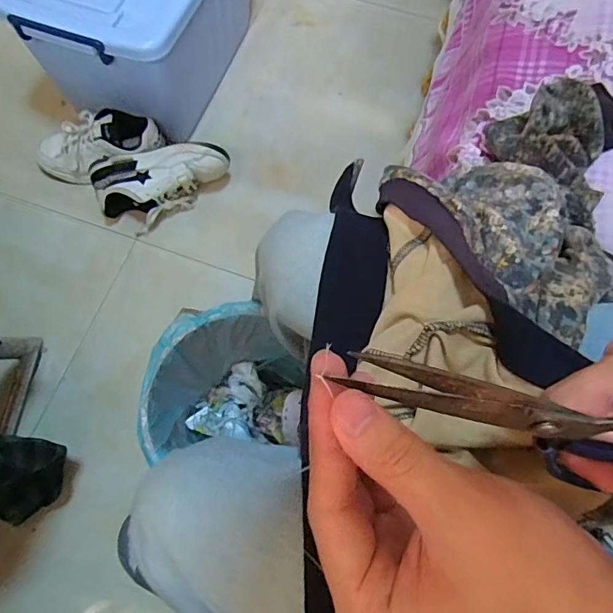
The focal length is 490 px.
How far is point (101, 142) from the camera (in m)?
0.96
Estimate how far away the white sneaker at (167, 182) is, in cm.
98.3
